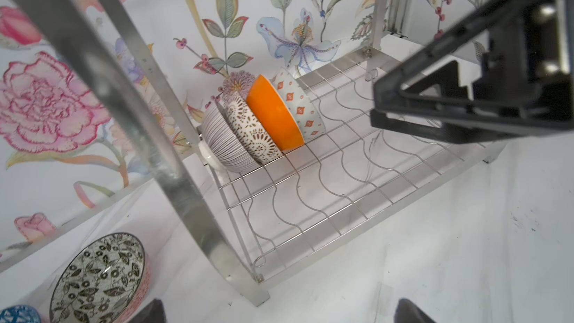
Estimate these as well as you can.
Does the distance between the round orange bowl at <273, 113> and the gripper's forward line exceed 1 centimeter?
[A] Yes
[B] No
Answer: [A] Yes
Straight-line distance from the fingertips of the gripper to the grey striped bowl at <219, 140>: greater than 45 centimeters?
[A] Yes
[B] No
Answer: [B] No
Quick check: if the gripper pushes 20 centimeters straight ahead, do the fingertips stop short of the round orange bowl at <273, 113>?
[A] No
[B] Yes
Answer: [B] Yes
